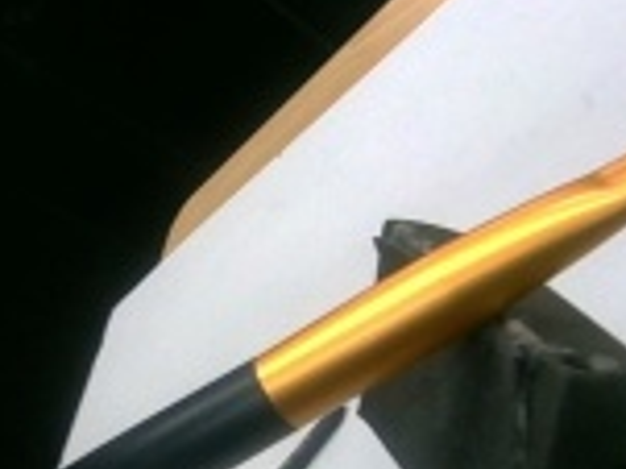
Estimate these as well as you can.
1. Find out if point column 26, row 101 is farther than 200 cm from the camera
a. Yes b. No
b. No
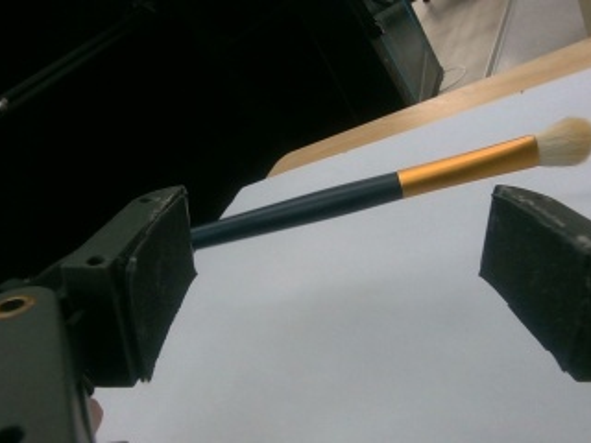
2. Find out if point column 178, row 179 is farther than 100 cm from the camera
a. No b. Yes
b. Yes
